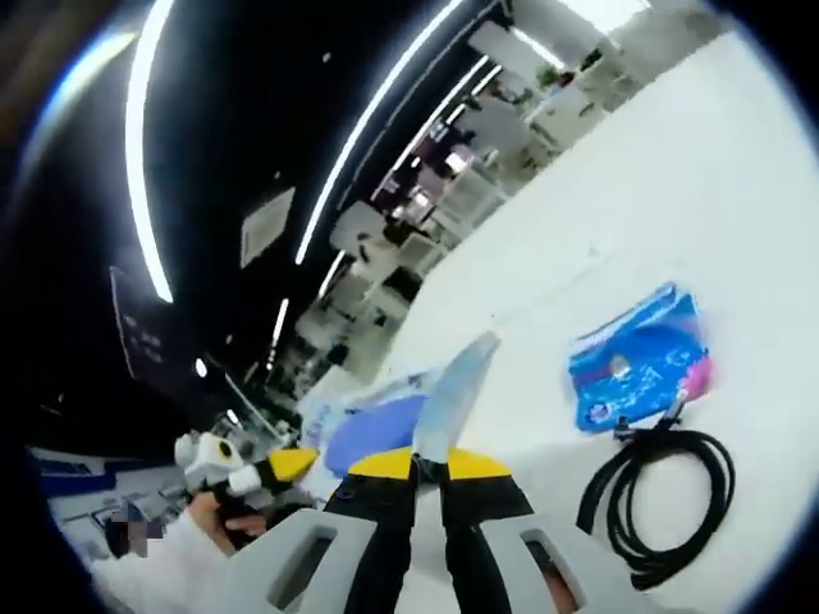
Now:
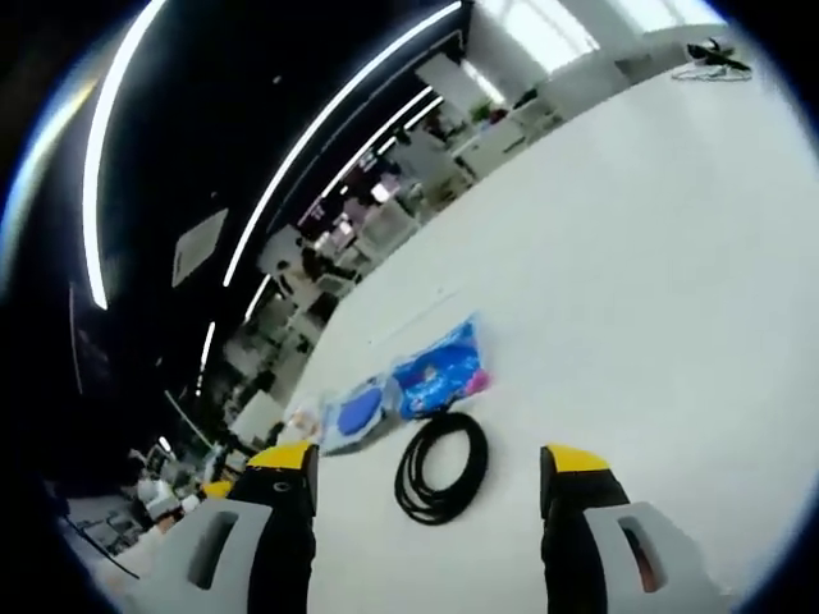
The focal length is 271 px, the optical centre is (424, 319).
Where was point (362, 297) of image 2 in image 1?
[460, 264]
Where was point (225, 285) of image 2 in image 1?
[298, 263]
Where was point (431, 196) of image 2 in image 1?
[511, 163]
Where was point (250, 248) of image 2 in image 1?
[322, 225]
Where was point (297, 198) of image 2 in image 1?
[368, 173]
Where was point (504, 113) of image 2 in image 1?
[571, 76]
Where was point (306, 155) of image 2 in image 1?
[371, 130]
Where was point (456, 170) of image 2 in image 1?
[533, 136]
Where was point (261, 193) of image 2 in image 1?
[330, 169]
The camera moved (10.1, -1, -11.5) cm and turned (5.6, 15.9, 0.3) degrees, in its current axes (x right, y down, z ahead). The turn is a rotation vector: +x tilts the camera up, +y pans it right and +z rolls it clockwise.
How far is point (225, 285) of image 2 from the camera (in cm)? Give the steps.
In image 1: (298, 263)
Lens distortion: too large to triangulate
Depth by eye ≈ 414.1 cm
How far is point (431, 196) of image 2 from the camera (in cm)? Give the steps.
In image 1: (511, 163)
Lens distortion: too large to triangulate
Depth by eye ≈ 272.2 cm
